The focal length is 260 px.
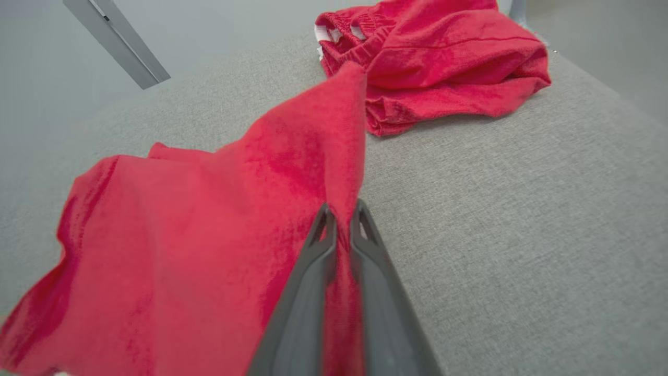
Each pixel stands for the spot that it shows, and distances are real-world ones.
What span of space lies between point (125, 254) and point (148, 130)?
0.160 metres

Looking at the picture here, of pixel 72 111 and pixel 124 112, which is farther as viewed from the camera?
pixel 72 111

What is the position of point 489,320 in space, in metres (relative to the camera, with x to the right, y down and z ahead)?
(0.078, 0.067, 0.125)

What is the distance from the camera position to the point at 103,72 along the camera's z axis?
550mm

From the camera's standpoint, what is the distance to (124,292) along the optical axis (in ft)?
0.469

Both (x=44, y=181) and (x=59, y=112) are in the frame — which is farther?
(x=59, y=112)

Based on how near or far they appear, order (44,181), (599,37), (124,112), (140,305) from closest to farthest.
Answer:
1. (140,305)
2. (44,181)
3. (124,112)
4. (599,37)

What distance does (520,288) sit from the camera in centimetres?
13.0

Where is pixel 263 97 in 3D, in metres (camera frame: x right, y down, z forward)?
(-0.068, -0.088, 0.253)

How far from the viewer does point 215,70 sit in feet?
1.045

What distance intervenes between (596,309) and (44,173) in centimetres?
46.5

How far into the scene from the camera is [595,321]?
0.378ft

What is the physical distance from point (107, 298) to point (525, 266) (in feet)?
0.768

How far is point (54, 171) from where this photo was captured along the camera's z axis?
257mm

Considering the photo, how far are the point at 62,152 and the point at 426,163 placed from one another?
15.03 inches

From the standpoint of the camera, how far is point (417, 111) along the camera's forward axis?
0.180 meters

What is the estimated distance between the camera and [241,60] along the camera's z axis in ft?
1.038

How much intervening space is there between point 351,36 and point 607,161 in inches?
8.12

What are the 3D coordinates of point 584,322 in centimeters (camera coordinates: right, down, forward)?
(12.0, 6.5, 11.6)

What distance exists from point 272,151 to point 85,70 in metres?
0.693

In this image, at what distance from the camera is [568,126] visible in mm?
176

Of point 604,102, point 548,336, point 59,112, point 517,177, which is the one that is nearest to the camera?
point 548,336

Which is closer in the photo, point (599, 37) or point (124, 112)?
point (124, 112)
